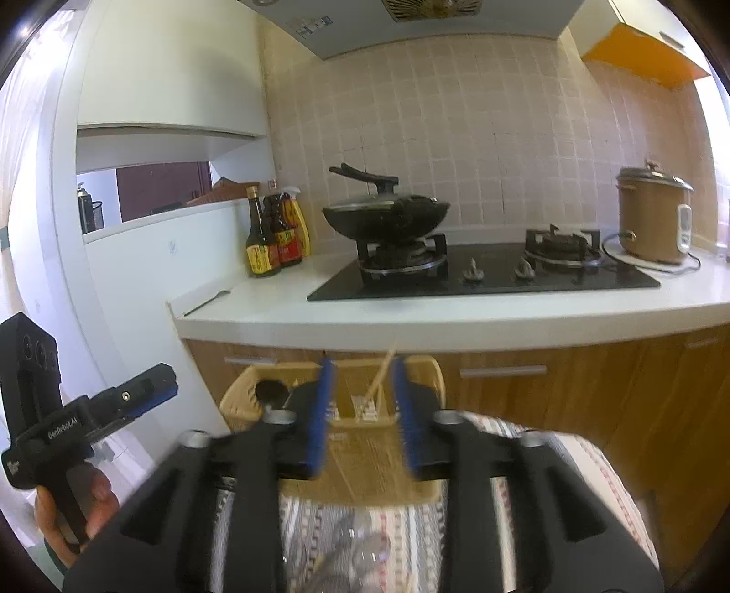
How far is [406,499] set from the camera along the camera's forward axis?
0.734 feet

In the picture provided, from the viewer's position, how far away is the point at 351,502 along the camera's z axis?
0.766 ft

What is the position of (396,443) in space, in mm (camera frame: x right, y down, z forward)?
(24, 108, 186)

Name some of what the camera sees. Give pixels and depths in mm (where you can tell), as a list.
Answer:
- brown rice cooker (652, 224)
- white counter (410, 319): 399 mm
- lidded black wok (386, 219): 540 mm

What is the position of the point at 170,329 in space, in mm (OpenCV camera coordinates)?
(-468, 80, 561)

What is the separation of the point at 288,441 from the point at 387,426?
0.122 m

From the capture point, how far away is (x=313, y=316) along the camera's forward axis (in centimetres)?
46.6

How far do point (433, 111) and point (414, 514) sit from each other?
3.306ft

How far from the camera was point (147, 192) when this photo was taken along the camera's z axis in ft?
3.871

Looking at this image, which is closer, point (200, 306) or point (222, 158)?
point (200, 306)

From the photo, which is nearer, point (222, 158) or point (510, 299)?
point (510, 299)

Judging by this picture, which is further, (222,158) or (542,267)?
(222,158)

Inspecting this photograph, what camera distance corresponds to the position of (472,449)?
0.064 meters

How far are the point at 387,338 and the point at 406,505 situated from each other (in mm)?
240

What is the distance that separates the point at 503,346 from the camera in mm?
365

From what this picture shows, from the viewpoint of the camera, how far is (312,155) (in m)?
0.932

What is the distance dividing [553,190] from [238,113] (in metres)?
1.103

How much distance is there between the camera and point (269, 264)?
2.578ft
